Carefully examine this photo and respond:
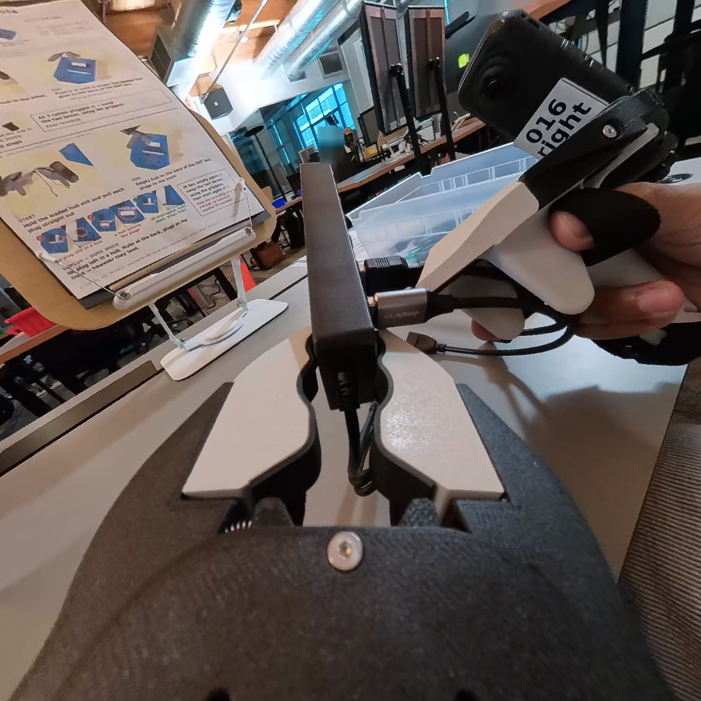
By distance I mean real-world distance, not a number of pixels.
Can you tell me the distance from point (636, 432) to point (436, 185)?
1.741ft

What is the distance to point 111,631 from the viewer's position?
41mm

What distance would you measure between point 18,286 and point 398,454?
47.8 cm

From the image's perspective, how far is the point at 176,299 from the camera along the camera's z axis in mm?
4076

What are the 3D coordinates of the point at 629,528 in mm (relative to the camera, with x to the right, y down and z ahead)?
(124, 79, 131)

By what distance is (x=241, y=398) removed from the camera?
0.287ft

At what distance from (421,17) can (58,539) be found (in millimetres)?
1688

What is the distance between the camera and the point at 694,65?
119.9 centimetres

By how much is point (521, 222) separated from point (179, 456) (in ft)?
0.45

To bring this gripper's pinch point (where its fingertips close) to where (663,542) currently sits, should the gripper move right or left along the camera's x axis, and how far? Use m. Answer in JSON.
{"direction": "right", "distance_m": 0.158}

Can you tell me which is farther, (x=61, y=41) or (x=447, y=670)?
(x=61, y=41)

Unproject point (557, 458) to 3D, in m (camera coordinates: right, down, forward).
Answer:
(0.116, 0.060, 0.165)

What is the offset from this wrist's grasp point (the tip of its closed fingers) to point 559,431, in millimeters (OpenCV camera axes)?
(127, 57, 32)

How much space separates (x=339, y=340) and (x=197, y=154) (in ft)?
1.65

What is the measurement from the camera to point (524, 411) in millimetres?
196

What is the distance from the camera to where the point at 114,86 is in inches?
16.57

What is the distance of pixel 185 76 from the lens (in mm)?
4206

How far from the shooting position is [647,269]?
0.14 metres

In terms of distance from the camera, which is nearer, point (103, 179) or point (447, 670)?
point (447, 670)

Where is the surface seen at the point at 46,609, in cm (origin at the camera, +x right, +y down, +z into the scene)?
(-21.7, 18.4, 20.9)

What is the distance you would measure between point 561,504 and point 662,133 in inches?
8.27

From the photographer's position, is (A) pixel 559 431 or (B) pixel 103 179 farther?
(B) pixel 103 179

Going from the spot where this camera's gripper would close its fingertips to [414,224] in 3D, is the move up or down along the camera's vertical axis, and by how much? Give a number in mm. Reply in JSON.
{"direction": "up", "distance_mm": 165}

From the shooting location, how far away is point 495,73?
16.7cm

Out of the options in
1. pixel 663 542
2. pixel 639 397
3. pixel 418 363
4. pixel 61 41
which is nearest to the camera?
pixel 418 363

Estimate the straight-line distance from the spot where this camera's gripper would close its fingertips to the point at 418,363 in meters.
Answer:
0.05

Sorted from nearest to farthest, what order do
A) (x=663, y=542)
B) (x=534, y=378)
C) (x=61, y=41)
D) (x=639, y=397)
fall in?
(x=663, y=542) → (x=639, y=397) → (x=534, y=378) → (x=61, y=41)
